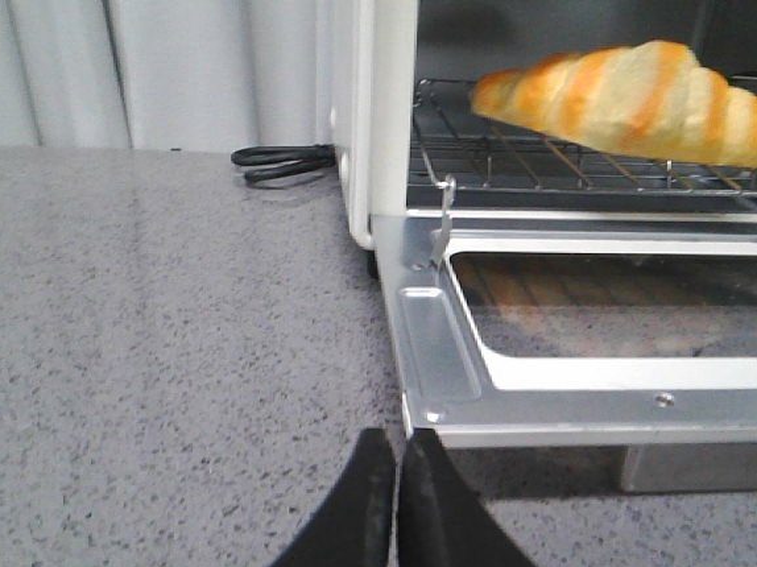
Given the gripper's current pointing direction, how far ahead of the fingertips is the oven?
The fingertips would draw level with the oven after a forward move of 18.5 centimeters.
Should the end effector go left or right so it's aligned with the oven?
With respect to the fingers, the oven is located on the right.
